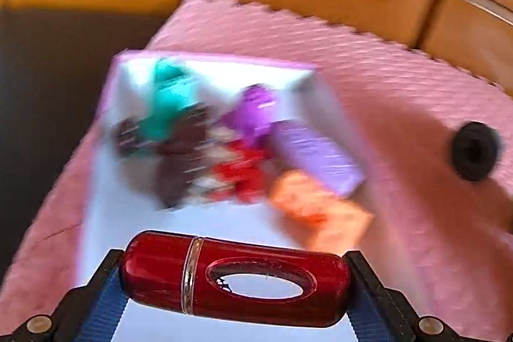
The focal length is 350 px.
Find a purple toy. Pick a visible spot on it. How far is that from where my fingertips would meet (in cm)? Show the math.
Where the fingertips would meet: at (233, 252), depth ≈ 13.1 cm
Purple toy: at (303, 148), depth ≈ 23.2 cm
Forward = object depth − fingertip depth = 23.2 − 13.1 = 10.1 cm
Right of the fingertips ≈ 4.8 cm
Down from the fingertips ≈ -4.4 cm
Total distance = √(forward² + right² + down²) = √(10.1² + 4.8² + (-4.4)²) = 12.0 cm
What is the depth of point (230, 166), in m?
0.22
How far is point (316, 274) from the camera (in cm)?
9.8
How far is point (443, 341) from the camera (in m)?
0.06
